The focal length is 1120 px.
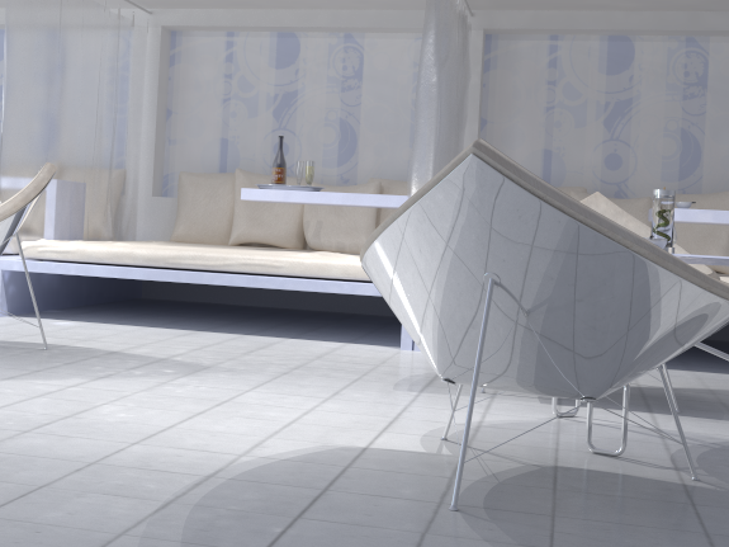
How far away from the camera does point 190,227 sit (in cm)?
743

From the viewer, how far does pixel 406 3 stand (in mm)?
7092

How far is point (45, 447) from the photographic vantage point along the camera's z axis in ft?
8.68

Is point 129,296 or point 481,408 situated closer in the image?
point 481,408

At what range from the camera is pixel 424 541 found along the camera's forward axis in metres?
2.08

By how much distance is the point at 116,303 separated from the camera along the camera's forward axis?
702 centimetres

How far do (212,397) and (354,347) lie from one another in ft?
6.03

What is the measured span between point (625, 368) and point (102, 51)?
518cm

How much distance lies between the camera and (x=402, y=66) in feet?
24.7

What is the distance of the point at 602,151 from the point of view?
7318 millimetres

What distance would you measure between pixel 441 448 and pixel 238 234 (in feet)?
14.7

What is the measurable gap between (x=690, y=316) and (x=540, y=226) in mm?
394

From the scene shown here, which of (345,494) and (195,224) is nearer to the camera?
(345,494)

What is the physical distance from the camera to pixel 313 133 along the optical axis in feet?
25.1

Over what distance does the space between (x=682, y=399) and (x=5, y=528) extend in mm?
2906

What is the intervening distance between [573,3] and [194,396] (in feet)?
14.1

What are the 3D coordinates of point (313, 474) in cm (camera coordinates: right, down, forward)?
(-12, 45, 257)

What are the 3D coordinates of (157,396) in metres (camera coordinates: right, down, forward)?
(-0.65, 0.38, 3.50)

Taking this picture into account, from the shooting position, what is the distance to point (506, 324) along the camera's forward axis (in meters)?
2.49

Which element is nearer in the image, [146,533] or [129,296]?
[146,533]

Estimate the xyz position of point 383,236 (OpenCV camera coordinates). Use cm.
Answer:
(4, -8, 258)

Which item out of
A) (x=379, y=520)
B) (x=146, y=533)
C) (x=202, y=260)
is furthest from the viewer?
(x=202, y=260)

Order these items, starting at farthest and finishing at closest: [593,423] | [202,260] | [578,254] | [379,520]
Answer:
1. [202,260]
2. [593,423]
3. [578,254]
4. [379,520]
